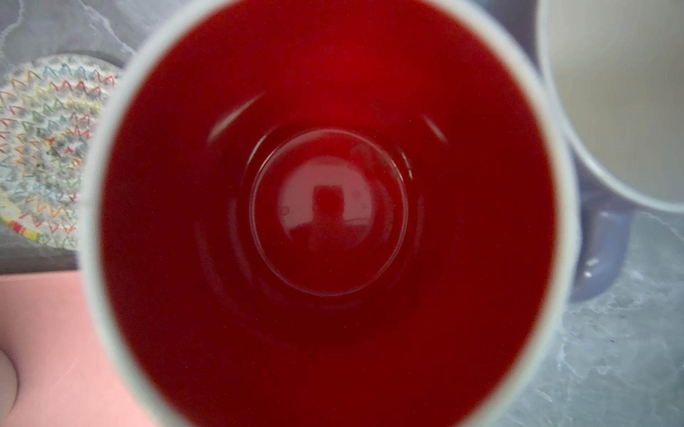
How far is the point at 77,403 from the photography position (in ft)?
0.469

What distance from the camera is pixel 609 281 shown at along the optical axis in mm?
79

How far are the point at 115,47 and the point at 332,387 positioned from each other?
0.663ft

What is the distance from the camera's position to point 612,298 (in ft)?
0.555

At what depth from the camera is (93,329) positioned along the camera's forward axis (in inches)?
5.60

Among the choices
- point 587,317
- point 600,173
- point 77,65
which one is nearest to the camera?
point 600,173

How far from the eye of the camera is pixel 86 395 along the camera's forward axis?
0.143 metres

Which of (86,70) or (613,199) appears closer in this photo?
(613,199)

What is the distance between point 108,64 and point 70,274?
4.54 inches

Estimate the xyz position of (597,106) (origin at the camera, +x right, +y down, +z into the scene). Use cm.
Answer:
(12.4, -4.4, 11.3)

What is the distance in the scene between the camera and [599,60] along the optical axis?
108mm

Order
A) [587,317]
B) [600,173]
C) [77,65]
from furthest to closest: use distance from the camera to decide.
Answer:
1. [587,317]
2. [77,65]
3. [600,173]

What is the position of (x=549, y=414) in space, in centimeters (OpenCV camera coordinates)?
(15.2, 13.7, 16.8)

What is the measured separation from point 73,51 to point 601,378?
39.8 cm

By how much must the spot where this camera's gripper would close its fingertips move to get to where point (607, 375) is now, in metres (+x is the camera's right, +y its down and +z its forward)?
(0.196, 0.062, 0.076)

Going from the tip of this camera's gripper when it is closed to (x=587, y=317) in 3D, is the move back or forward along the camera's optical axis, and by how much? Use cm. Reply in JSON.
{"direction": "forward", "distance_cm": 7.4}

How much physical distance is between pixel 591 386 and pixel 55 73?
38.9 centimetres

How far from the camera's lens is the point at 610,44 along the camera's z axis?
0.336ft

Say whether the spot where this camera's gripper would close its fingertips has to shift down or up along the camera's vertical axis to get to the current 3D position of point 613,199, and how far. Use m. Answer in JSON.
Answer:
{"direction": "up", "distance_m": 0.052}

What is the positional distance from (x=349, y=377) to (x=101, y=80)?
0.188 metres

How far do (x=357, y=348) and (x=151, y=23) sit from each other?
0.197 metres

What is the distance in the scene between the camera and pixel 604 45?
0.104 metres

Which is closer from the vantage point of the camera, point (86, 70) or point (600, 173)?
point (600, 173)

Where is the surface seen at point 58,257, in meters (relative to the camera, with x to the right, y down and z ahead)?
(-0.163, 0.029, 0.142)

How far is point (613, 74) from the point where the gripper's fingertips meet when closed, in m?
0.163

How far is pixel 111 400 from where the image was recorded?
0.473 ft

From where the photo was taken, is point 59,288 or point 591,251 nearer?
point 591,251
